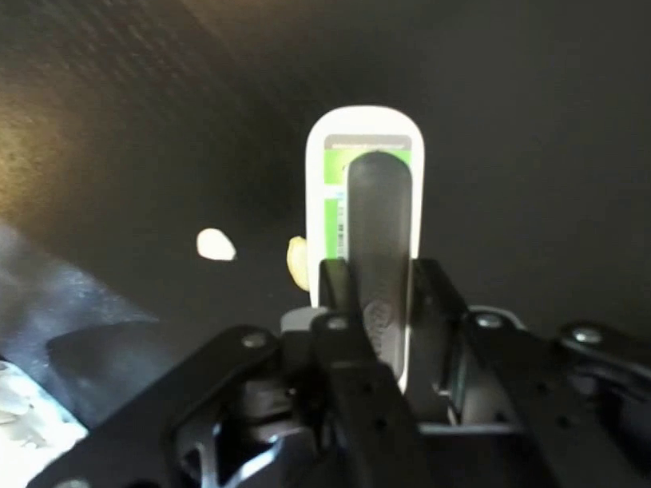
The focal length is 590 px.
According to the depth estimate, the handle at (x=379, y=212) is 6.5 inches from the camera.
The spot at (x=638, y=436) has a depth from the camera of 4.5 inches.
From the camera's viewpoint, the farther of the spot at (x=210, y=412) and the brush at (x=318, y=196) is the brush at (x=318, y=196).
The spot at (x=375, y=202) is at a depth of 6.5 inches.
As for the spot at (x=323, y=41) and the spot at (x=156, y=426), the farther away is the spot at (x=323, y=41).
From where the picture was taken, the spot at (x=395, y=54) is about 8.5 inches away.
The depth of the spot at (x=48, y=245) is 8.8 inches.
